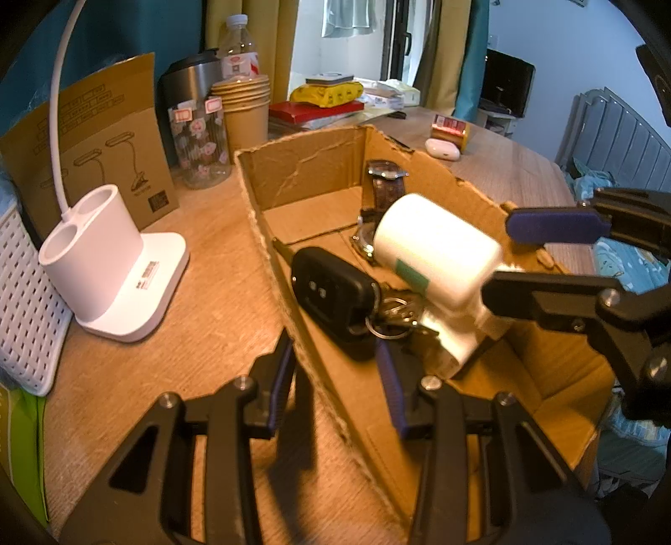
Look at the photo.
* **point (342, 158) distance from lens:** 22.7 centimetres
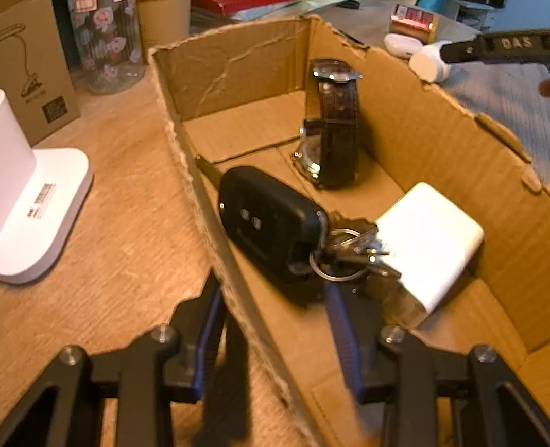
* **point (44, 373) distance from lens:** 5.8 centimetres
